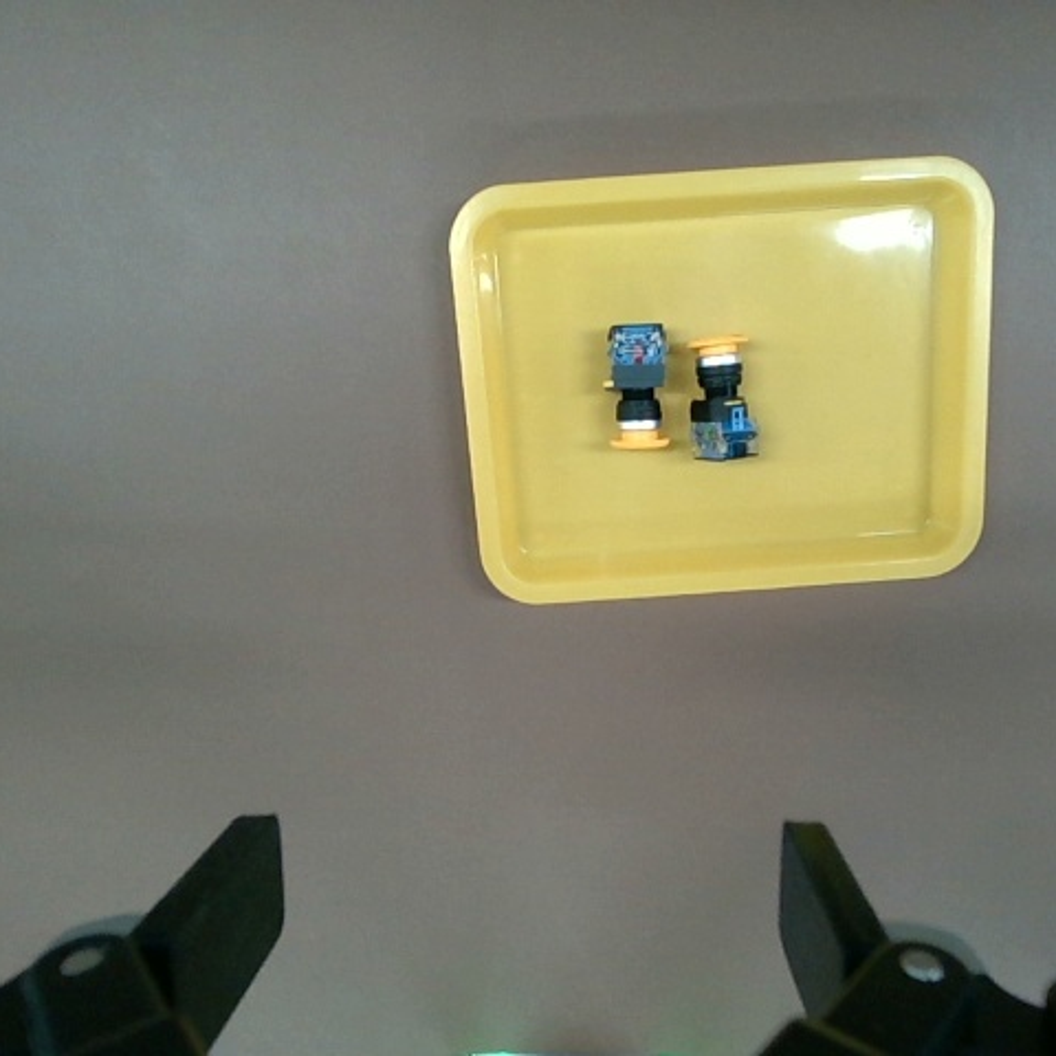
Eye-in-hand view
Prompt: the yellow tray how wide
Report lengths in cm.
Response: 33.1cm or so.

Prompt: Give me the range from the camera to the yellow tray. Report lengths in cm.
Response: Roughly 54.7cm.

